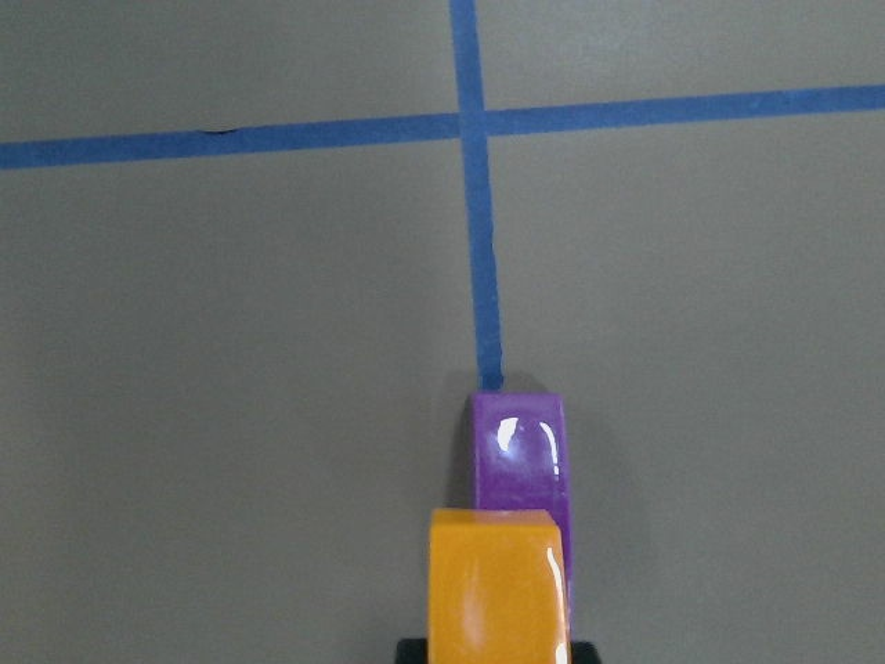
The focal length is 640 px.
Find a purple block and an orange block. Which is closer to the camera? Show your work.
Purple block: at (520, 455), depth: about 21.2 cm
Orange block: at (495, 612), depth: about 14.6 cm
Depths: 14.6 < 21.2
Answer: orange block
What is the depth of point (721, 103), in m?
0.24
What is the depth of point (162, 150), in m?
0.24
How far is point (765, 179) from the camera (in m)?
0.24
